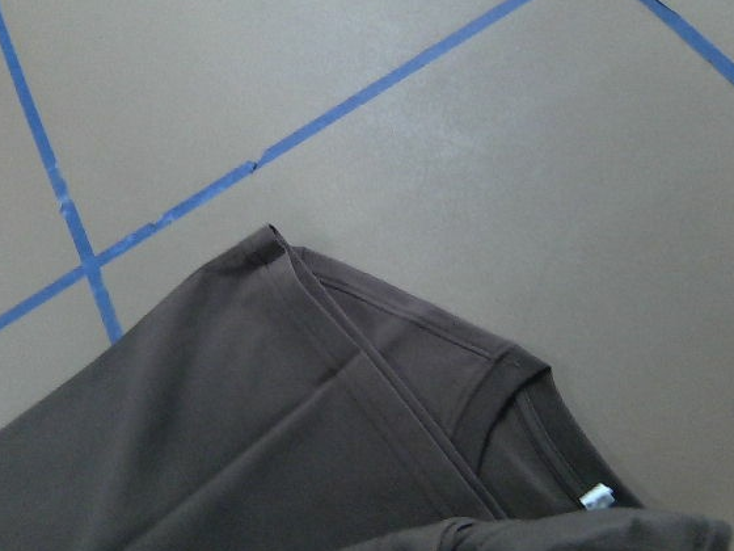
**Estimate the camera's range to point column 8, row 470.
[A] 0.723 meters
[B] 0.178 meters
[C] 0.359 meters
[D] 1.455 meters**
[C] 0.359 meters

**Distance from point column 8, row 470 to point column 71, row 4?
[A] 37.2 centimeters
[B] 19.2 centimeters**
[A] 37.2 centimeters

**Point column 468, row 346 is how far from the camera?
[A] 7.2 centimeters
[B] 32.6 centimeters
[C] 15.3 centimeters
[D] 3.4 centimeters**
[B] 32.6 centimeters

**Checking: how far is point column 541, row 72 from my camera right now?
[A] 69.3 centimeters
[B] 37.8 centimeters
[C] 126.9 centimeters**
[B] 37.8 centimeters

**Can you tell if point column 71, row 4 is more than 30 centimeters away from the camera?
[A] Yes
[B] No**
[A] Yes

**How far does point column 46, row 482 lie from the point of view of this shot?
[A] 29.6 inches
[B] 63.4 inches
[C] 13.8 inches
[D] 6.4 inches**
[C] 13.8 inches

